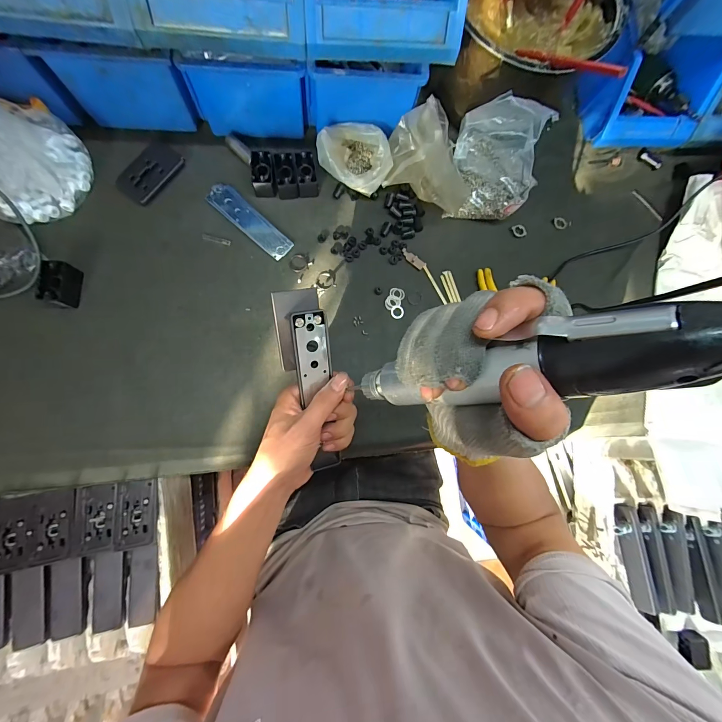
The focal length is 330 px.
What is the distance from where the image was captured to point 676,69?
50.7 centimetres

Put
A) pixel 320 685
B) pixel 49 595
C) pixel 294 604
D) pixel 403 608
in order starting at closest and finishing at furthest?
pixel 320 685, pixel 403 608, pixel 294 604, pixel 49 595

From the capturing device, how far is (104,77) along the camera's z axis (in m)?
0.398

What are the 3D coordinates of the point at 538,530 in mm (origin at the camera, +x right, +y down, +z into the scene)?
(185, 176, 340)

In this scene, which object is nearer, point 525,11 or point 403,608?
point 403,608

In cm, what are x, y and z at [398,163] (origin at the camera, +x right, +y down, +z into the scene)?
(5.4, -28.8, 47.6)

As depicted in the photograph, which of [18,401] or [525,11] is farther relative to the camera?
[525,11]

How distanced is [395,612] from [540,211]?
58.2 cm

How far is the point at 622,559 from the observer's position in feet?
1.915

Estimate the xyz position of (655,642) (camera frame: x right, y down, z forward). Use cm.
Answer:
(21.2, 20.3, 23.6)

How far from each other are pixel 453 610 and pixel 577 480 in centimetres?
47.8

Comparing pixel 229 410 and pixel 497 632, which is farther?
pixel 229 410

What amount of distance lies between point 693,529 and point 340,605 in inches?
26.64

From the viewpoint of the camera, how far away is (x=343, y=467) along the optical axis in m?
0.538

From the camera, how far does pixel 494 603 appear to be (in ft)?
0.996

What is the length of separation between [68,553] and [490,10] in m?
0.885

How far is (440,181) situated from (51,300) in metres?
0.531

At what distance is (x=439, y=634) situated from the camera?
0.895ft

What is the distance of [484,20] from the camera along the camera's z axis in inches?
17.43

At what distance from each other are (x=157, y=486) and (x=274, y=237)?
379mm

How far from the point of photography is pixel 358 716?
215 mm

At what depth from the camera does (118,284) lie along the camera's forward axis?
0.450 metres

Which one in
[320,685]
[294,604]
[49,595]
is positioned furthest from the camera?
[49,595]
